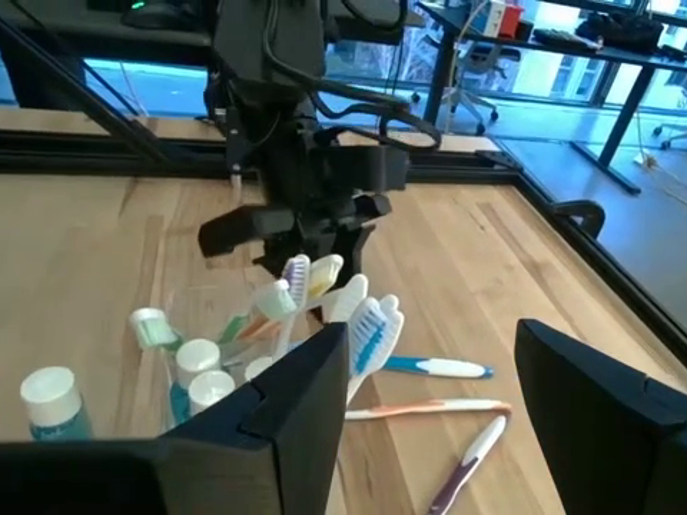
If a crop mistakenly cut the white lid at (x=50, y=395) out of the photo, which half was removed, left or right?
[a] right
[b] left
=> b
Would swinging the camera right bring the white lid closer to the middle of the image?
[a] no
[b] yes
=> a
